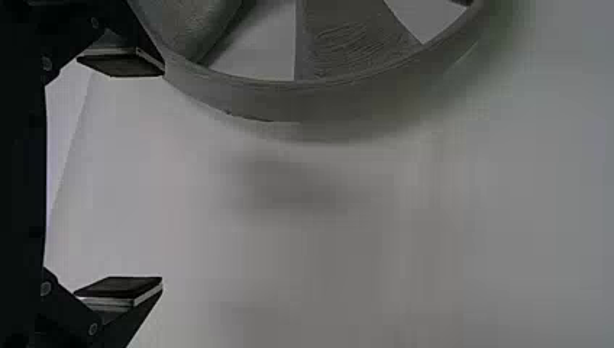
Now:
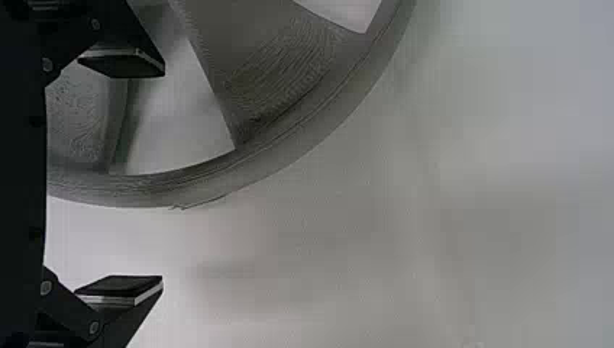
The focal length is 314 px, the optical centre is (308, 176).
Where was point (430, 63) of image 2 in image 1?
[480, 87]
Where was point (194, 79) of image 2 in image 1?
[289, 28]
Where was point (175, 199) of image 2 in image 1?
[241, 96]
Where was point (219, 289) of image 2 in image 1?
[234, 193]
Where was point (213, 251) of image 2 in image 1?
[243, 162]
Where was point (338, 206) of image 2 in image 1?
[358, 167]
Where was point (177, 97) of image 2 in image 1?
[269, 36]
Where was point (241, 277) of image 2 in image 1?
[255, 191]
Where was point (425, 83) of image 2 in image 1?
[469, 101]
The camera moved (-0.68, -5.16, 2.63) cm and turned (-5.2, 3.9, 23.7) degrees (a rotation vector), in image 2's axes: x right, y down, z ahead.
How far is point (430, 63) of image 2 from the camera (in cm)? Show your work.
Same point in image 1: (480, 87)
Lens distortion: small
Corrected for the turn = (480, 87) rotated by (5.2, -3.9, -23.7) degrees = (404, 0)
Parallax in y = 0 - 63 = -63 px
Pixels from centre = 0 - 176 = -176 px
Depth = (focal length * move down - pixels from centre * move ahead) / parallax = (314 * (-5.16) - (-176) * 2.63) / (-63) = (-1620.24 - (-462.88)) / (-63) = -1157.36 / (-63) = 18.4 cm
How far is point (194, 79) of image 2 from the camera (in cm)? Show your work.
Same point in image 1: (289, 28)
Lens distortion: small
Corrected for the turn = (289, 28) rotated by (5.2, -3.9, -23.7) degrees = (199, 16)
Parallax in y = 16 - 79 = -63 px
Pixels from centre = 16 - 176 = -160 px
Depth = (focal length * move down - pixels from centre * move ahead) / parallax = (314 * (-5.16) - (-160) * 2.63) / (-63) = (-1620.24 - (-420.8)) / (-63) = -1199.44 / (-63) = 19.0 cm
